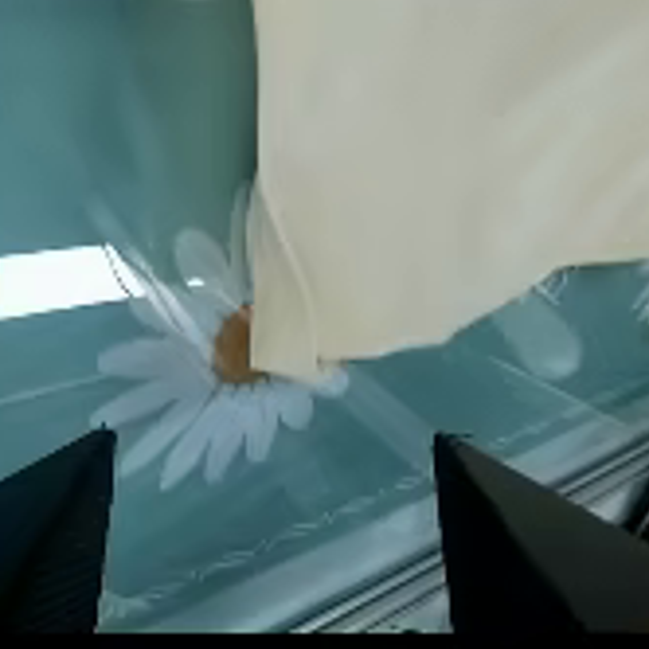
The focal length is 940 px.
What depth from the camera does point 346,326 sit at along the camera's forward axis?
328 millimetres

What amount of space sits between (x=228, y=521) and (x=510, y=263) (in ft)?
0.501

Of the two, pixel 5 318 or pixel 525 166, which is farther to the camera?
pixel 525 166

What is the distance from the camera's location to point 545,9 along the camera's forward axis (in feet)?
1.026

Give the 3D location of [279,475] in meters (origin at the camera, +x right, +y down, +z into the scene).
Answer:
(-0.017, 0.057, 0.353)

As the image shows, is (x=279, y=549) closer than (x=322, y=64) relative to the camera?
No

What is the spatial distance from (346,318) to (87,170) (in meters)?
0.127

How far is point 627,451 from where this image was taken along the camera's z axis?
644 millimetres

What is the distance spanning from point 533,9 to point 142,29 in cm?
15.0

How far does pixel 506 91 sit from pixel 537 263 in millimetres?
100

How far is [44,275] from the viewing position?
229mm

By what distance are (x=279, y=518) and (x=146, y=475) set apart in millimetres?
88

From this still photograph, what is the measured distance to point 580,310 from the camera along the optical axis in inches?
18.07

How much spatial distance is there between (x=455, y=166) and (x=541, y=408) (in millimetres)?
210

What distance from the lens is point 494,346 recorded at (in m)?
0.418

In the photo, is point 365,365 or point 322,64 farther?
point 365,365

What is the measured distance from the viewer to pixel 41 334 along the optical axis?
0.238 meters

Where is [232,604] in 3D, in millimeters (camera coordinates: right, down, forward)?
(-38, 115, 385)

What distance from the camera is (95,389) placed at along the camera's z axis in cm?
26.1

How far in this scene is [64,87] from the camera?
207 mm

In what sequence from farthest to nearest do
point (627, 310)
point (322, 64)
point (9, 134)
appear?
1. point (627, 310)
2. point (322, 64)
3. point (9, 134)

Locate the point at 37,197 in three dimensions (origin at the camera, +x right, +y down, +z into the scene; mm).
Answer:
(-67, -30, 216)

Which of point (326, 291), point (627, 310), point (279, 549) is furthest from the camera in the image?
point (627, 310)
